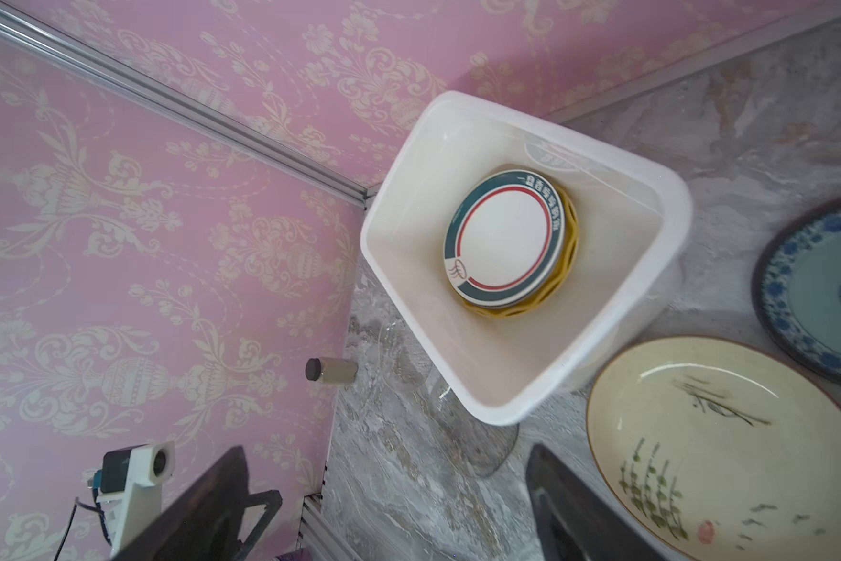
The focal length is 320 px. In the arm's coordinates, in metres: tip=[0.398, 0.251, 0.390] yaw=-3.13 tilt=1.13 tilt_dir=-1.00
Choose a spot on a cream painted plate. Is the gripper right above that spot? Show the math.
Cream painted plate: at (715, 431)
Spot straight below the gripper: (662, 435)
Offset right in the image: about 0.040 m
Offset up in the image: about 0.004 m
Image right, in the arm's axes = (cos(yaw), sin(yaw)) = (cos(-3.13), sin(-3.13)) = (-1.000, -0.012)
Image up, in the arm's axes = (-sin(yaw), cos(yaw)) = (0.012, -1.000)
Move = offset right * image right + offset up * image up = 0.040 * (-1.000, -0.012) + 0.004 * (0.012, -1.000) = (-0.040, -0.004) m
Target = tip + move = (0.398, 0.251) + (-0.040, -0.004) = (0.358, 0.247) m
Distance to move = sqrt((-0.040)^2 + (-0.004)^2) = 0.040 m
Lined up (within 0.02 m)? 0.040 >= 0.02, so no
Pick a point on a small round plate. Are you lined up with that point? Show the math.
Small round plate: at (504, 234)
Spot straight below the gripper: (662, 435)
Offset right in the image: about -0.101 m
Offset up in the image: about 0.243 m
Image right, in the arm's axes = (cos(yaw), sin(yaw)) = (cos(-3.13), sin(-3.13)) = (-1.000, -0.012)
Image up, in the arm's axes = (-sin(yaw), cos(yaw)) = (0.012, -1.000)
Move = offset right * image right + offset up * image up = -0.101 * (-1.000, -0.012) + 0.243 * (0.012, -1.000) = (0.104, -0.242) m
Target = tip + move = (0.398, 0.251) + (0.104, -0.242) = (0.502, 0.009) m
Distance to move = sqrt(0.104^2 + (-0.242)^2) = 0.263 m
Lined up (within 0.02 m)? 0.263 >= 0.02, so no
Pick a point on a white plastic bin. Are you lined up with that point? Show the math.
White plastic bin: at (501, 383)
Spot straight below the gripper: (662, 435)
Offset right in the image: about -0.098 m
Offset up in the image: about 0.048 m
Image right, in the arm's axes = (cos(yaw), sin(yaw)) = (cos(-3.13), sin(-3.13)) = (-1.000, -0.012)
Image up, in the arm's axes = (-sin(yaw), cos(yaw)) = (0.012, -1.000)
Move = offset right * image right + offset up * image up = -0.098 * (-1.000, -0.012) + 0.048 * (0.012, -1.000) = (0.099, -0.047) m
Target = tip + move = (0.398, 0.251) + (0.099, -0.047) = (0.497, 0.204) m
Distance to move = sqrt(0.099^2 + (-0.047)^2) = 0.110 m
Lined up (within 0.02 m)? 0.110 >= 0.02, so no
